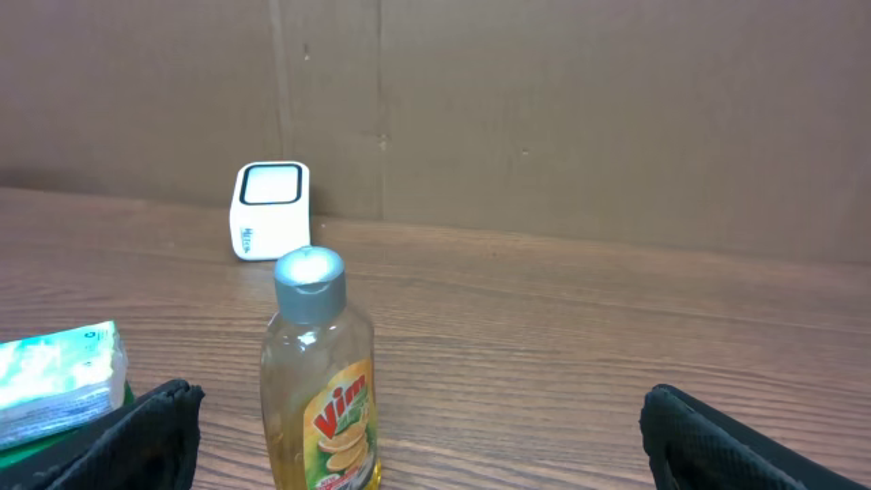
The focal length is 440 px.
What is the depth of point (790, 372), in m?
0.380
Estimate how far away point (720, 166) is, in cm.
54.6
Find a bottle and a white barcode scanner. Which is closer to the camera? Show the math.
Bottle: pixel (316, 361), depth: about 19.8 cm
White barcode scanner: pixel (270, 195), depth: about 53.5 cm
Comparison: 19.8 < 53.5
Closer: bottle
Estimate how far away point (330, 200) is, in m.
0.659
